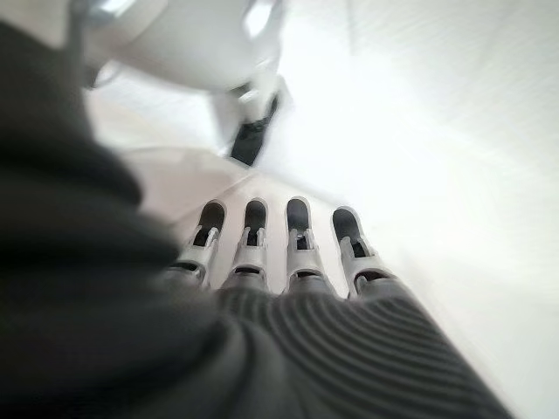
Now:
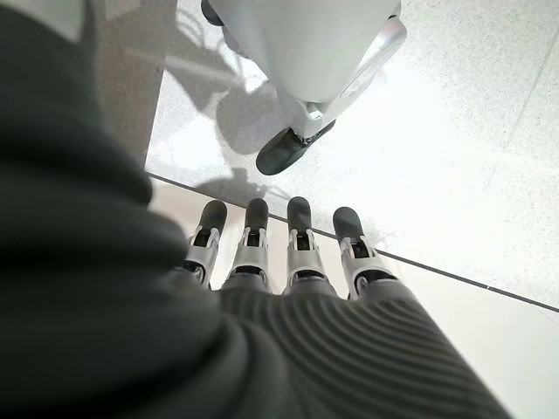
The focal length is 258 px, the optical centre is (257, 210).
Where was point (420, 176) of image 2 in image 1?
[364, 153]
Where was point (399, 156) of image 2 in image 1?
[348, 131]
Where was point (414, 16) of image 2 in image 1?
out of view
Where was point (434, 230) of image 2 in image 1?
[370, 207]
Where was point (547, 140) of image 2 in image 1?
[482, 134]
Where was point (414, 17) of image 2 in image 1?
out of view
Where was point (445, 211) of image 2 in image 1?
[382, 190]
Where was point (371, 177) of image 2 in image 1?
[320, 147]
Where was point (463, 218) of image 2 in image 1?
[397, 199]
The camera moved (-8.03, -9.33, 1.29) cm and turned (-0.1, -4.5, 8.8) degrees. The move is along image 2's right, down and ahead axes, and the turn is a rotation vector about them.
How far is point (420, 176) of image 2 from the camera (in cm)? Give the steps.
Match in image 1: (364, 153)
Lens distortion: small
Without the rotation = (364, 153) rotated by (0.1, 4.5, -8.8) degrees = (378, 133)
Disparity in y = 133 − 176 = -43 px
Pixels from centre = 133 − 210 = -77 px
Depth = (focal length × move down − pixels from centre × move ahead) / disparity = (258 × (-9.33) − (-77) × 1.29) / (-43) = (-2407.14 − (-99.33)) / (-43) = -2307.81 / (-43) = 53.7 cm
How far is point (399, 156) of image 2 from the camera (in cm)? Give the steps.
Match in image 1: (348, 131)
Lens distortion: small
Without the rotation = (348, 131) rotated by (0.1, 4.5, -8.8) degrees = (358, 113)
Disparity in y = 113 − 156 = -43 px
Pixels from centre = 113 − 210 = -97 px
Depth = (focal length × move down − pixels from centre × move ahead) / disparity = (258 × (-9.33) − (-97) × 1.29) / (-43) = (-2407.14 − (-125.13)) / (-43) = -2282.01 / (-43) = 53.1 cm
